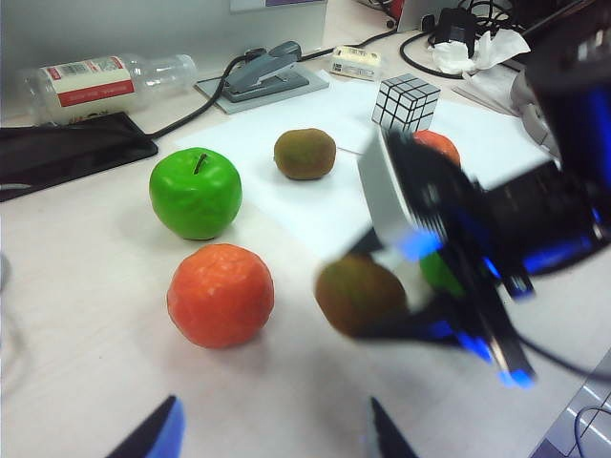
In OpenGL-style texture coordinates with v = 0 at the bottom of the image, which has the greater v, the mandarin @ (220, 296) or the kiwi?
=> the kiwi
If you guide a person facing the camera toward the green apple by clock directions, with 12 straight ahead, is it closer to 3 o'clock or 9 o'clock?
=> 3 o'clock
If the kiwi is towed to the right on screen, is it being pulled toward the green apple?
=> no
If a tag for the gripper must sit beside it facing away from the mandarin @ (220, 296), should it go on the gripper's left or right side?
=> right
